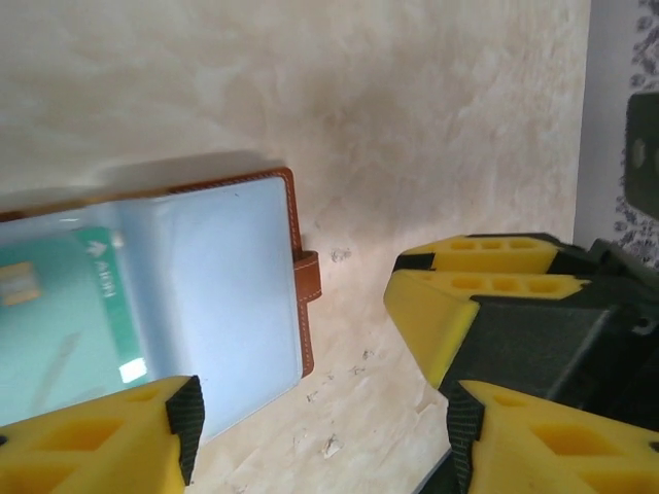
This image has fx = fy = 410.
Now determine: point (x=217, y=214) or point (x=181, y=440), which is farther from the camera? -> Point (x=217, y=214)
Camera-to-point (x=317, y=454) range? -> 228 mm
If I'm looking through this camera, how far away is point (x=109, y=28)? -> 127 mm
